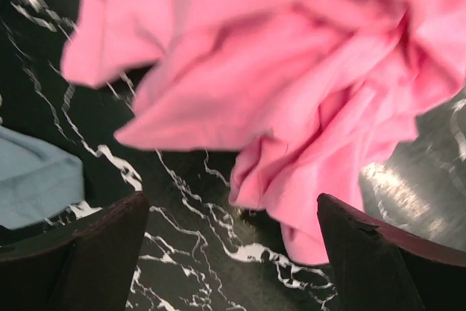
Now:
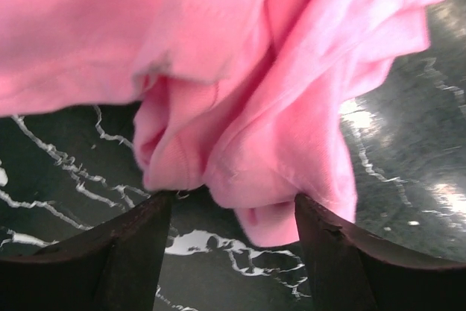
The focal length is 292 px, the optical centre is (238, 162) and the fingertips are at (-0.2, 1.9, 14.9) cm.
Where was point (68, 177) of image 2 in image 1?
[179, 193]
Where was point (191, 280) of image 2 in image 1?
[245, 282]
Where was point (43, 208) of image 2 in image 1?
[157, 212]
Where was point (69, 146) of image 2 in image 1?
[183, 173]
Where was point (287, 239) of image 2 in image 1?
[319, 260]
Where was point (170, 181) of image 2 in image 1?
[247, 201]
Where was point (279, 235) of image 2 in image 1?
[313, 255]
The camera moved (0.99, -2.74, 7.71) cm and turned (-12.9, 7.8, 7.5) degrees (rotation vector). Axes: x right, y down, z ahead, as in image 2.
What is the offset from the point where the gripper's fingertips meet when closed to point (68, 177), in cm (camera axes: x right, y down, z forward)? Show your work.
In image 1: (179, 193)
Lens distortion: small
With the camera's turn undone = (179, 193) rotated by (12.9, -7.8, -7.5) degrees = (137, 137)
Parallax in x = 137 - 68 = 69 px
Pixels from centre = 137 - 238 = -101 px
Depth = (focal length * move right - pixels from centre * move ahead) / parallax = (292 * 0.99 - (-101) * 7.71) / 69 = (289.08 - (-778.71)) / 69 = 1067.79 / 69 = 15.5 cm
Right of the camera = (x - centre x) * depth / focal length = (68 - 238) * 15.5 / 292 = -9.0 cm
Down from the camera = (y - centre y) * depth / focal length = (177 - 162) * 15.5 / 292 = 0.8 cm
Offset = (right, down, depth) - fingertips = (-9.0, 0.8, 15.5) - (-0.2, 1.9, 14.9) = (-8.8, -1.1, 0.6) cm
Is that point where the fingertips would close? no
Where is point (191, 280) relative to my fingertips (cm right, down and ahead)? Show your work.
In image 1: (245, 282)
Lens distortion: small
With the camera's turn undone = (245, 282) rotated by (12.9, -7.8, -7.5) degrees = (216, 212)
Parallax in y = 212 - 280 = -68 px
Pixels from centre = 212 - 162 = 50 px
Depth = (focal length * move down - pixels from centre * move ahead) / parallax = (292 * (-2.74) - 50 * 7.71) / (-68) = (-800.08 - 385.5) / (-68) = -1185.58 / (-68) = 17.4 cm
Right of the camera = (x - centre x) * depth / focal length = (191 - 238) * 17.4 / 292 = -2.8 cm
Down from the camera = (y - centre y) * depth / focal length = (280 - 162) * 17.4 / 292 = 7.0 cm
Offset = (right, down, depth) - fingertips = (-2.8, 7.0, 17.4) - (-0.2, 1.9, 14.9) = (-2.6, 5.1, 2.5) cm
Is that point where the fingertips would close? no
